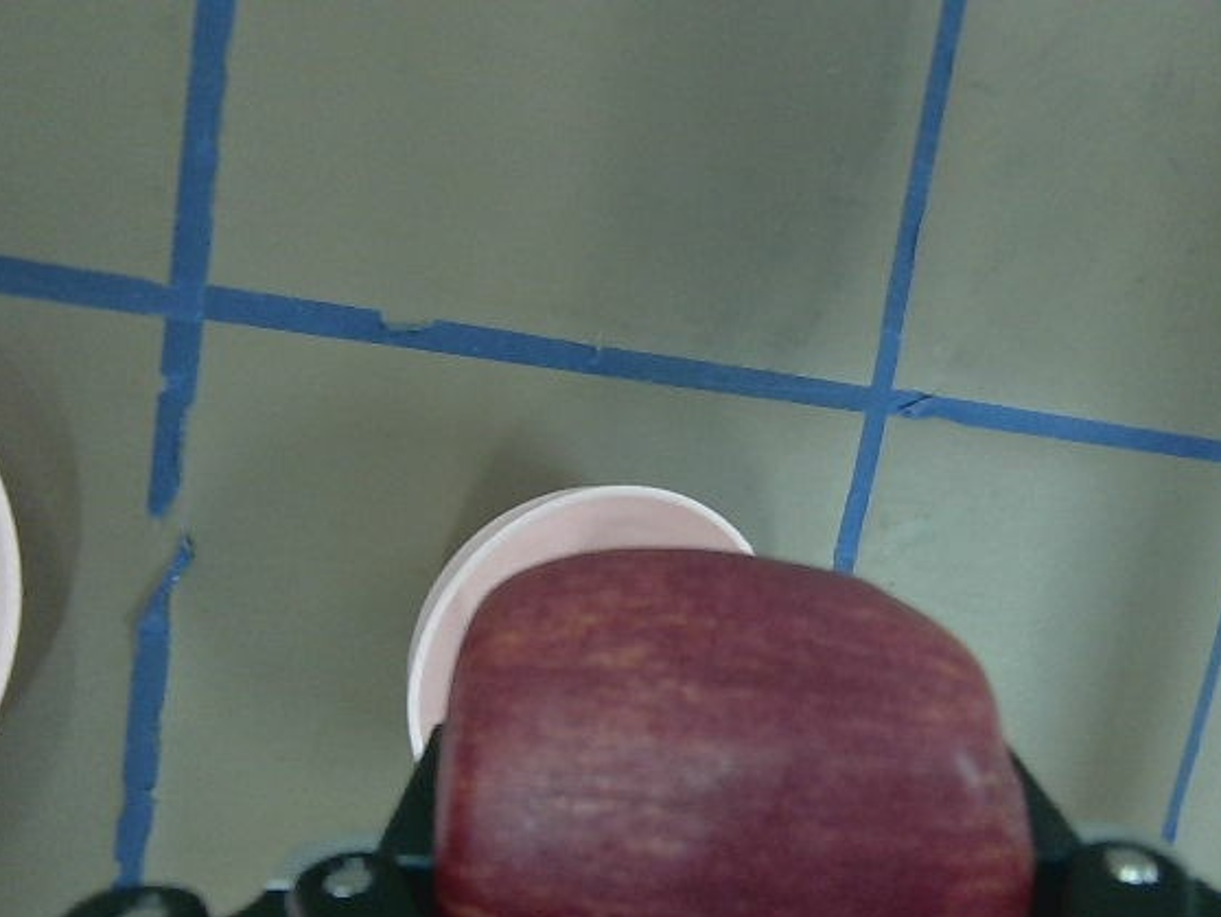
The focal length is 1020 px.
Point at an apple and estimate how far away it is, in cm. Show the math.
Location: (731, 808)
Edge pixels: (438, 799), (1022, 799)
Span in pixels = 1022 - 438 = 584 px
True span ≈ 6.6 cm
Depth = focal length * true span / span in pixels = 1020 * 6.6 / 584 = 11.5 cm
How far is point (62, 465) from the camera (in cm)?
28.6
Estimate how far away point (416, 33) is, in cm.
29.8
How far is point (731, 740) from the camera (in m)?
0.110
